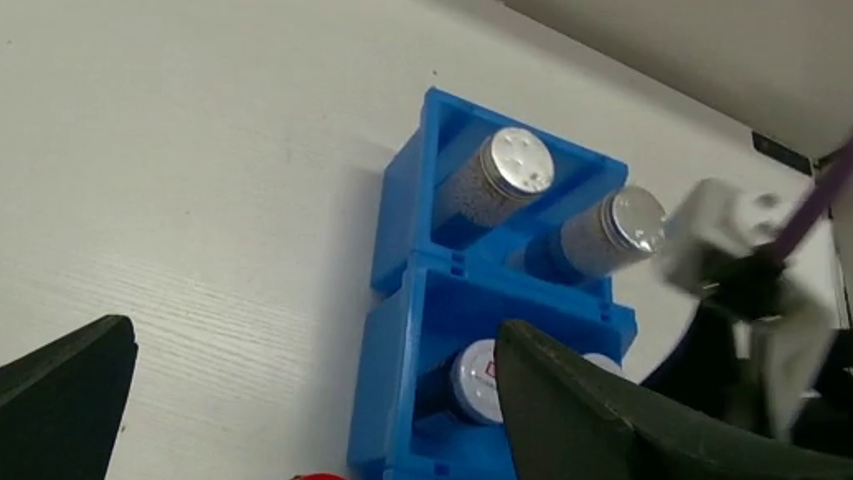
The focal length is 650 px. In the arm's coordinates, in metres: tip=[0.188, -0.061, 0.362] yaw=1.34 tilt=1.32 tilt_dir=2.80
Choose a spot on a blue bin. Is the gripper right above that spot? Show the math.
Blue bin: pixel (454, 126)
Going straight down, the gripper lands at: (126, 470)
Error right in the image ≈ 0.223 m
Error up in the image ≈ 0.284 m
Image right, in the arm's axes = (cos(yaw), sin(yaw)) = (cos(1.34), sin(1.34)) = (0.229, 0.973)
Image up, in the arm's axes = (-sin(yaw), cos(yaw)) = (-0.973, 0.229)
Move = error right × image right + error up × image up = 0.223 × (0.229, 0.973) + 0.284 × (-0.973, 0.229) = (-0.225, 0.282) m
Target = tip + move = (0.188, -0.061) + (-0.225, 0.282) = (-0.037, 0.221) m
Distance to move = √((-0.225)² + 0.282²) = 0.361 m
Lined up (within 0.02 m)? 0.361 ≥ 0.02, so no
